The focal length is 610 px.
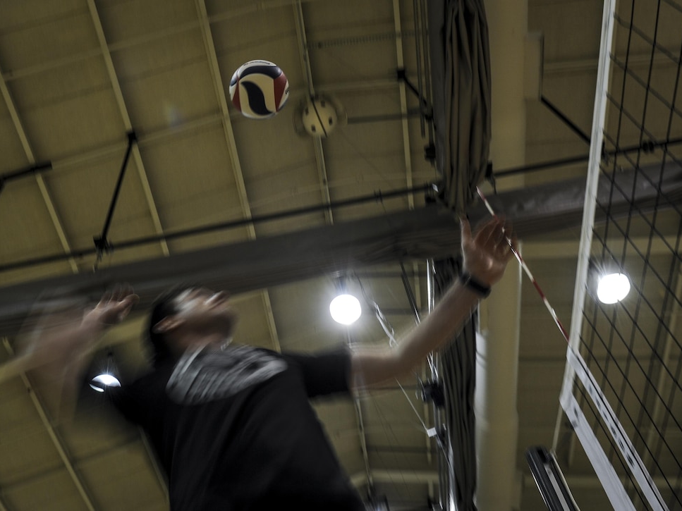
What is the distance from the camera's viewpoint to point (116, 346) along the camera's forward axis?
7215mm

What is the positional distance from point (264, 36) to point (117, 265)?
2919mm

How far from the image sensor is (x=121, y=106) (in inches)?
242

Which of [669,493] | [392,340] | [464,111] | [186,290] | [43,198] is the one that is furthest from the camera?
[669,493]

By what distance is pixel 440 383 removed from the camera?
18.7 ft

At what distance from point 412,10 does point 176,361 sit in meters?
5.30

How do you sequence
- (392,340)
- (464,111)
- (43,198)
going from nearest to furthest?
(464,111), (392,340), (43,198)

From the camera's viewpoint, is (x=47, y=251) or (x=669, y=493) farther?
(x=669, y=493)

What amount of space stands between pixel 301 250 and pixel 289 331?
12.2ft

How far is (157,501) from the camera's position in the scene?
920cm

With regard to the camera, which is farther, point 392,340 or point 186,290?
point 392,340

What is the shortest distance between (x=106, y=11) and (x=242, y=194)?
226 centimetres

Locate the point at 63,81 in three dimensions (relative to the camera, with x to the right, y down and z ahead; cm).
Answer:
(-274, -171, 602)

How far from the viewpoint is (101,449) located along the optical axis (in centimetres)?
830

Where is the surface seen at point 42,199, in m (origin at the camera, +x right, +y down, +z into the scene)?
(-3.15, -0.60, 6.45)

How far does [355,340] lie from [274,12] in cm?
434

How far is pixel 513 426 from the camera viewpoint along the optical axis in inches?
216

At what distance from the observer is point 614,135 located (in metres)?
6.56

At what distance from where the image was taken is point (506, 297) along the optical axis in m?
4.84

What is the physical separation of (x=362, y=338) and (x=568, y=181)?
439 cm

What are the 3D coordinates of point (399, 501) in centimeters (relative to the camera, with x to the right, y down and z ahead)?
(103, 435, 1087)

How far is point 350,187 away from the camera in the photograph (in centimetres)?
733

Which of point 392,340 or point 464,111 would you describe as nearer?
point 464,111
